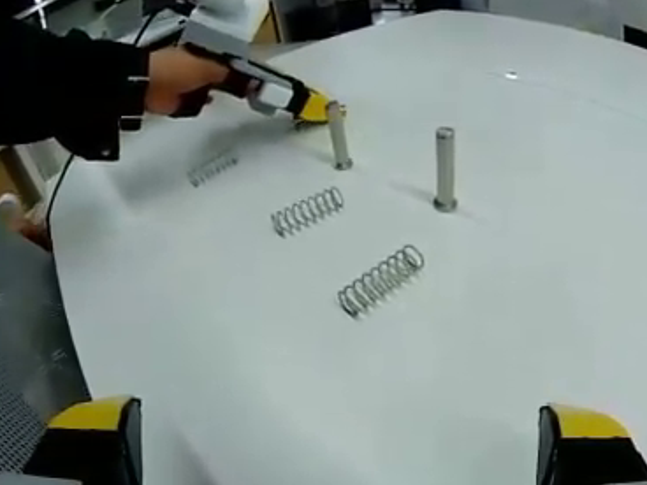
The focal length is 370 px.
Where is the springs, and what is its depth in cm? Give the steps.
Pixel: (306, 211)
Edges: (273, 228), (342, 194)
Span in pixels = sqrt((342 - 273)^2 + (228 - 194)^2) = 77 px
Actual span ≈ 5.9 cm
Depth = focal length * actual span / span in pixels = 370 * 5.9 / 77 = 28.4 cm
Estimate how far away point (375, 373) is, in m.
0.169
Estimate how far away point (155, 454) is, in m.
0.150
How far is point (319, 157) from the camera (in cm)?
33.6
